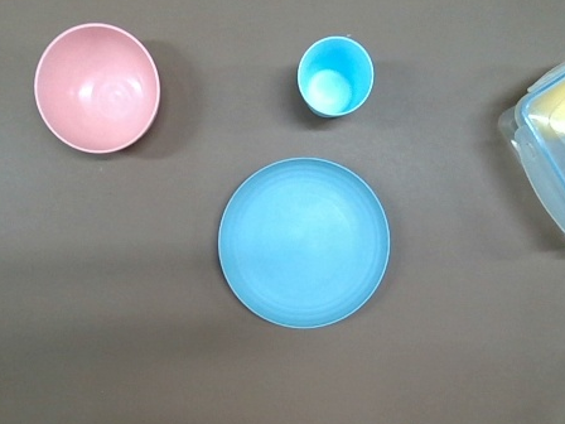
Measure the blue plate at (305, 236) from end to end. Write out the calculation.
Actual size ≈ 20.2 cm
Opposite edges: (218, 242), (389, 242)
Apparent size = 389 − 218 = 171 px
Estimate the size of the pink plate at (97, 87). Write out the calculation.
Actual size ≈ 13.3 cm
Opposite edges: (76, 26), (117, 149)
Apparent size = √((117 − 76)² + (149 − 26)²) = 130 px
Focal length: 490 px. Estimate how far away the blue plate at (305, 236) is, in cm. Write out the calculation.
Distance = focal length × actual size / apparent size = 490 × 20.2 / 171 = 57.9 cm
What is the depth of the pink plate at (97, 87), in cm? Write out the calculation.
Distance = focal length × actual size / apparent size = 490 × 13.3 / 130 = 50.1 cm
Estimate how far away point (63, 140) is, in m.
0.528
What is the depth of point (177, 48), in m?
0.564
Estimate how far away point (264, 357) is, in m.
0.608
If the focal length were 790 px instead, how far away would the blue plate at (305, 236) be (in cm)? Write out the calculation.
Distance = focal length × actual size / apparent size = 790 × 20.2 / 171 = 93.3 cm
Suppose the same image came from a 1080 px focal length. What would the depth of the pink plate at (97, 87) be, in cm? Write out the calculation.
Distance = focal length × actual size / apparent size = 1080 × 13.3 / 130 = 110.5 cm
